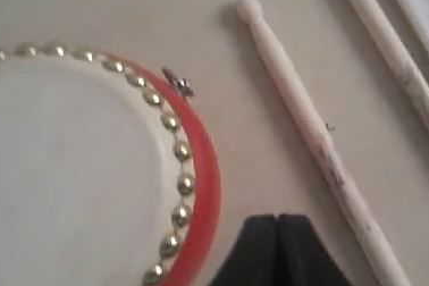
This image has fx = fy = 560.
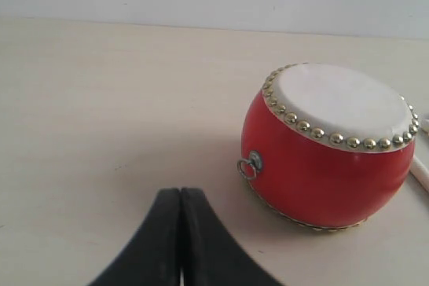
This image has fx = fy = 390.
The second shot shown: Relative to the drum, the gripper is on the left.
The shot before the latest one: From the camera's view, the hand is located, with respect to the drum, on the right.
